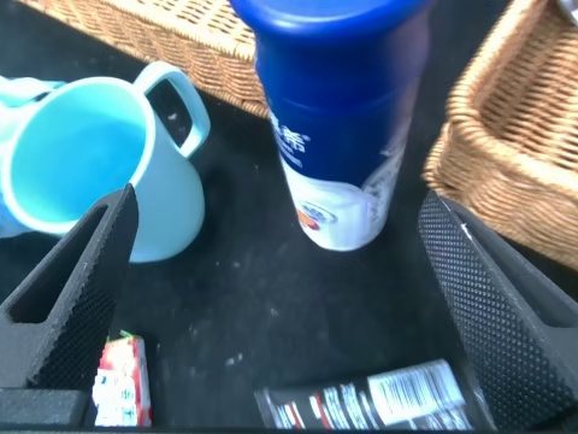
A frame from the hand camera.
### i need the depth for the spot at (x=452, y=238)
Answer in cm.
11.2

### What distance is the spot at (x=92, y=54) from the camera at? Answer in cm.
31.3

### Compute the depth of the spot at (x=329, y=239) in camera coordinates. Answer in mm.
208

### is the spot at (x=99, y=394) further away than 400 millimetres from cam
Nope

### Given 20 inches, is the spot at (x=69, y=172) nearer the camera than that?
Yep

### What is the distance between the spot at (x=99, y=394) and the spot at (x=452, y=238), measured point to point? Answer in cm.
19.6

